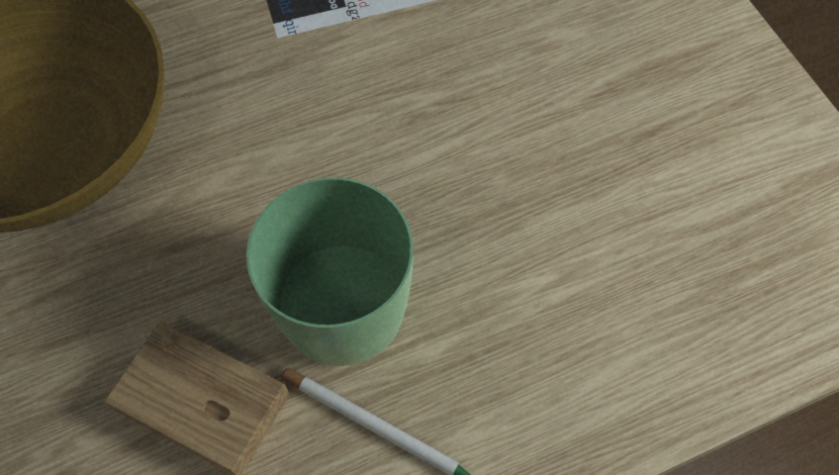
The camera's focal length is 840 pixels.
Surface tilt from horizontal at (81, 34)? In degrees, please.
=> 52°.
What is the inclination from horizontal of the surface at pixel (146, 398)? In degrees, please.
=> 0°.
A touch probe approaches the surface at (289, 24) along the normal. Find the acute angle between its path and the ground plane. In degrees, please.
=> 90°.
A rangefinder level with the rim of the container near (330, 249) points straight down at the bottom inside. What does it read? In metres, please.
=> 0.07 m.
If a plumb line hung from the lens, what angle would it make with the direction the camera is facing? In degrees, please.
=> 26°.
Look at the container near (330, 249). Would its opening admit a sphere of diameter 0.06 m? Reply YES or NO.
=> YES.
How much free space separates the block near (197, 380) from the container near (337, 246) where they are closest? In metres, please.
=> 0.02 m.
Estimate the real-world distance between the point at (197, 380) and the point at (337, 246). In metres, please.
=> 0.11 m.
